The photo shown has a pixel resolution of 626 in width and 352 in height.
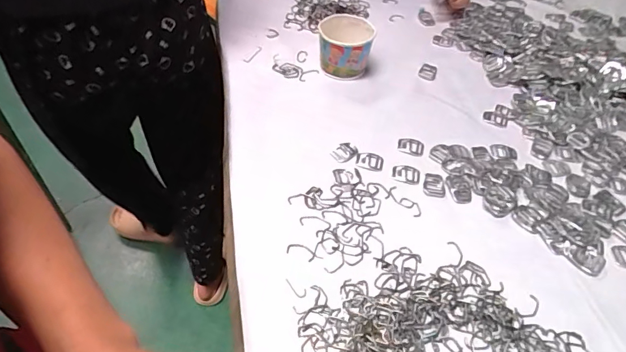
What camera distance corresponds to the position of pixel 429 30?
0.90 metres

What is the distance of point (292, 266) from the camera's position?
1.620ft

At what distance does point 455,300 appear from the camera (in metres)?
0.48

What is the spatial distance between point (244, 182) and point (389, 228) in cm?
20.1

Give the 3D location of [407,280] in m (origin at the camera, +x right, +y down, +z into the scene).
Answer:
(0.108, 0.121, 0.494)

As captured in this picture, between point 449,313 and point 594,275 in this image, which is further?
point 594,275

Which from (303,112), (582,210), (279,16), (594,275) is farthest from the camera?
(279,16)

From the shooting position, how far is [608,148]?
66.5cm

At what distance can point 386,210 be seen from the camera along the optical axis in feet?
1.84

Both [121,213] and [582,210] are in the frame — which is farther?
[121,213]

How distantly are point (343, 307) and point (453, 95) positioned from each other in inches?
17.15

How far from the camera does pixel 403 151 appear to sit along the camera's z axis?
2.082 ft

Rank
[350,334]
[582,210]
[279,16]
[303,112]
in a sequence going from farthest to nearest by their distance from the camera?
[279,16] → [303,112] → [582,210] → [350,334]

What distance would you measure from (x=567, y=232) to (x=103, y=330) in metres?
0.54

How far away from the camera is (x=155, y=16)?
25.00 inches

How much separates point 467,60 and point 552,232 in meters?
0.40

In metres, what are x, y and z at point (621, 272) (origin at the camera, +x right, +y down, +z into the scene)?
(0.375, 0.117, 0.523)

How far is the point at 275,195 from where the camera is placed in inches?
22.15

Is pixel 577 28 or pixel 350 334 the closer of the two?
pixel 350 334

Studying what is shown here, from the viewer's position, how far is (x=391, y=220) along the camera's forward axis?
1.802 ft

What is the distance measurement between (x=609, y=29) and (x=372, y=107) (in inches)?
25.59

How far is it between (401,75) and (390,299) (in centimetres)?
43.6

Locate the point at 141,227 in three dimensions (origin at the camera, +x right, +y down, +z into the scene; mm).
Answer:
(-520, 157, 1304)
